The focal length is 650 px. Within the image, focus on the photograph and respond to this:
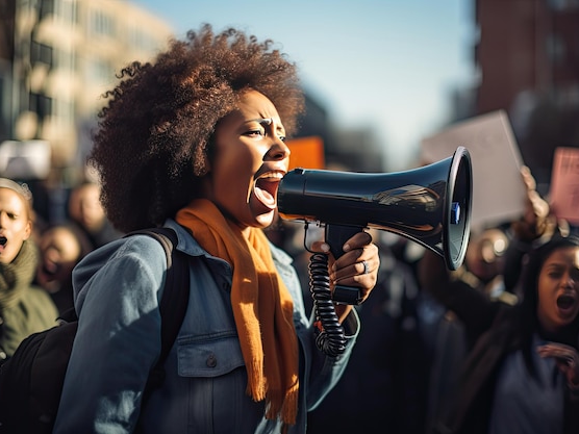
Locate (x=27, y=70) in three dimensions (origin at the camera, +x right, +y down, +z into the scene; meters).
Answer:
(-3.39, -1.90, 8.42)

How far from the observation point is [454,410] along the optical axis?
10.1 feet

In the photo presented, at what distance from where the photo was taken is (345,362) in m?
2.19

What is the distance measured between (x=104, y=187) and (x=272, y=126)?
59 cm

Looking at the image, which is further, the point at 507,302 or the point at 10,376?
the point at 507,302

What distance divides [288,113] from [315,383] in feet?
3.21

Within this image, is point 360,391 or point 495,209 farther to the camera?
point 360,391

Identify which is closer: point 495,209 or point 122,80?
point 122,80

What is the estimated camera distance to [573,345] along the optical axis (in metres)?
2.66

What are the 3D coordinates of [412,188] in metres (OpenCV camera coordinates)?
(0.35, -0.08, 1.81)

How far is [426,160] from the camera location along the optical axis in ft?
11.5

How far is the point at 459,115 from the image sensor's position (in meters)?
55.6

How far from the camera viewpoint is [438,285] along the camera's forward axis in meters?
3.37

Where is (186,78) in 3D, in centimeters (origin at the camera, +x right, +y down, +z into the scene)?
(-32, -43, 201)

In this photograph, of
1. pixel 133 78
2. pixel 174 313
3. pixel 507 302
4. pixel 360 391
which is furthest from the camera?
pixel 360 391

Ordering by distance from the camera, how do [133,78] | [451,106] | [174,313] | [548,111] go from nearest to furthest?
[174,313], [133,78], [548,111], [451,106]

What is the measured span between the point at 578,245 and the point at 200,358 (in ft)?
5.71

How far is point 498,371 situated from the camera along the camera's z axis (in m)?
2.89

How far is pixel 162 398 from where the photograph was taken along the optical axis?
1751mm

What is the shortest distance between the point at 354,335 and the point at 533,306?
109 centimetres

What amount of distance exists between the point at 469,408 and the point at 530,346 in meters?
0.42

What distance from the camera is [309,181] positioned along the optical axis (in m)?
1.89

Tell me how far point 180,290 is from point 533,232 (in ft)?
6.80
